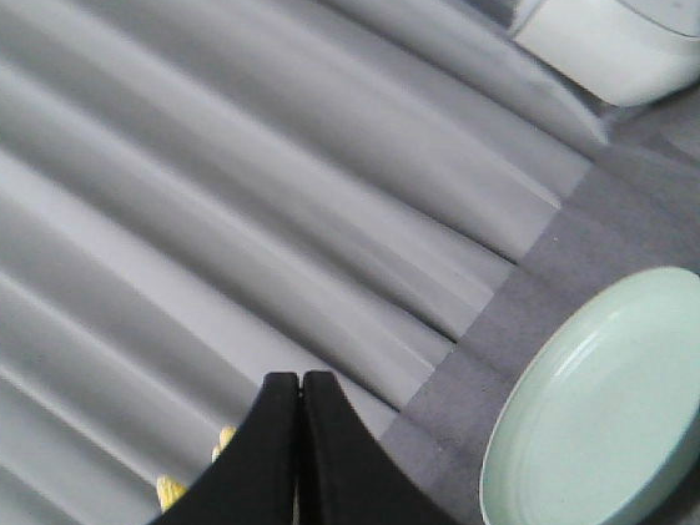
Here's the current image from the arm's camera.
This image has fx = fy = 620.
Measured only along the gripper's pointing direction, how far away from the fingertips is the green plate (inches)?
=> 7.7 inches
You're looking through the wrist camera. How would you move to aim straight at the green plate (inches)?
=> 6.8 inches right, 6.0 inches down
